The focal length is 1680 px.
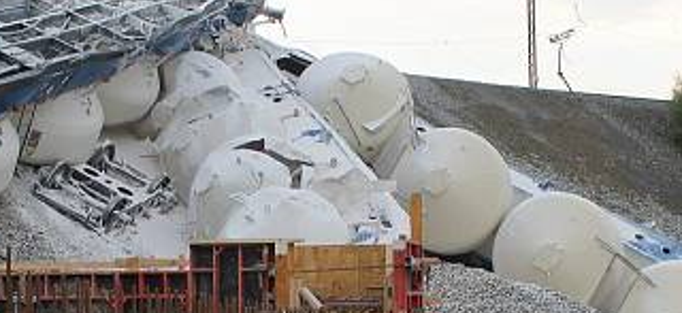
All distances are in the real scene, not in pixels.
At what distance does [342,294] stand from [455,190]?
44.5ft

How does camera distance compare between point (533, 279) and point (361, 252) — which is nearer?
point (361, 252)

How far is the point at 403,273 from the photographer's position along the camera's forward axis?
16.2 metres

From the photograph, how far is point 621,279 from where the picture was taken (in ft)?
91.5

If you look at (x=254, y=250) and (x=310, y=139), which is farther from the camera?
(x=310, y=139)

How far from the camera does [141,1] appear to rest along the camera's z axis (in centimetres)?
2909

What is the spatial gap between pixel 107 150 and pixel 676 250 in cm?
1032

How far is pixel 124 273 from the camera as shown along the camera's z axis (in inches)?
613

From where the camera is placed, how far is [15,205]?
2618cm

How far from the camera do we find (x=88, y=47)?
26.8 m

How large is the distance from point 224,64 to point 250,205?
7.37m

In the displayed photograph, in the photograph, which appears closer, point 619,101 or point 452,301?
point 452,301

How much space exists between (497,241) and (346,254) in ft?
40.4

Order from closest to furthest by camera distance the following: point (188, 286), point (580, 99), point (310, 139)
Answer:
point (188, 286), point (310, 139), point (580, 99)

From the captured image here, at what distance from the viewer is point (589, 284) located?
28068mm

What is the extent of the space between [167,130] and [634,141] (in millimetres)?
24297

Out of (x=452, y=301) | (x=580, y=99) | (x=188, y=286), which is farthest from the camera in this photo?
(x=580, y=99)

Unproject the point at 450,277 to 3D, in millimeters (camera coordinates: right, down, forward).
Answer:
(1675, 1860, 25863)

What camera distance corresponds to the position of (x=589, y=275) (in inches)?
1106

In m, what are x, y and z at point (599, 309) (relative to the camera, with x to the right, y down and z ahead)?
(4.27, 2.54, 28.06)

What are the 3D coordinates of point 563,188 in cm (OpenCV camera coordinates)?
(579, 83, 4419)

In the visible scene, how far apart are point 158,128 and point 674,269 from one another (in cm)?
941

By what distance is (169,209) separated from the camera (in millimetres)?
28357
